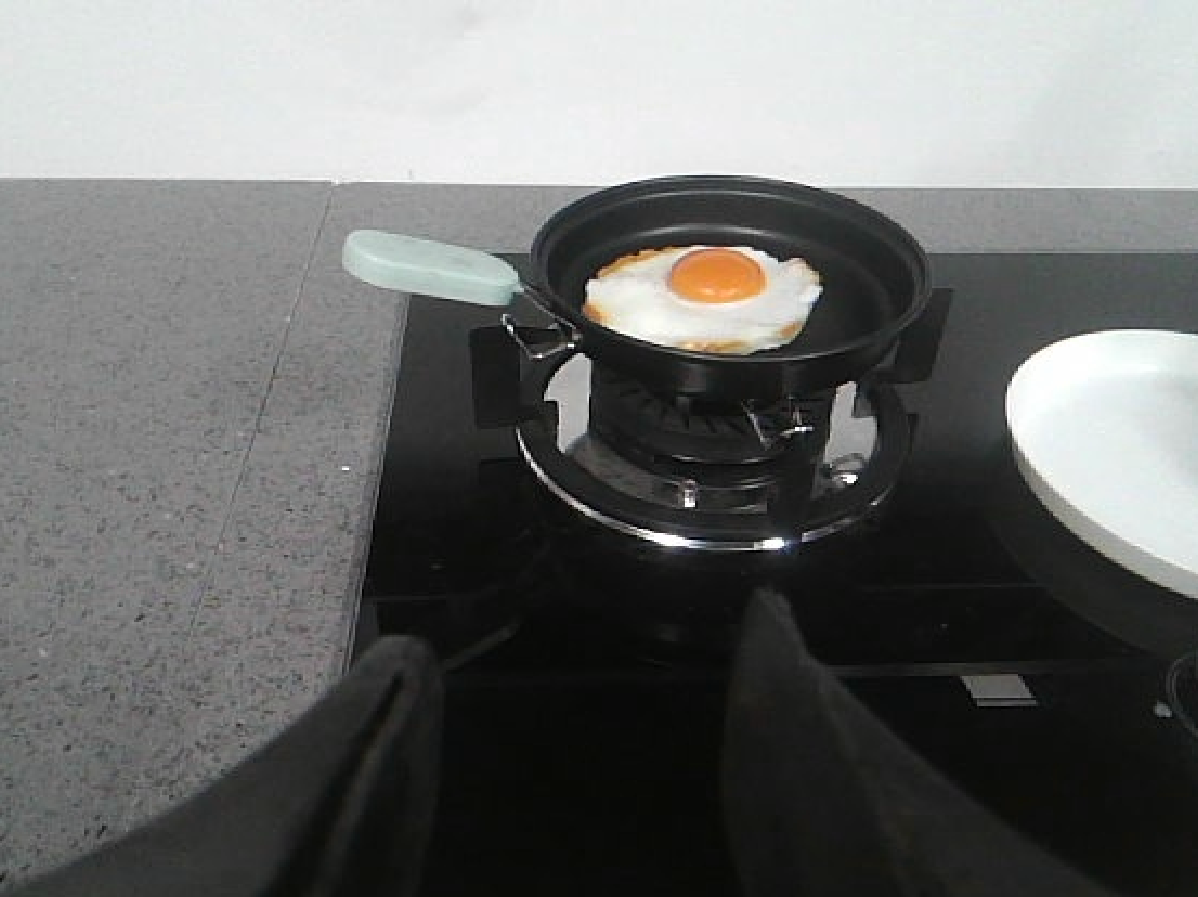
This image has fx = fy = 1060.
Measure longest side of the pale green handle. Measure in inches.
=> around 2.5 in
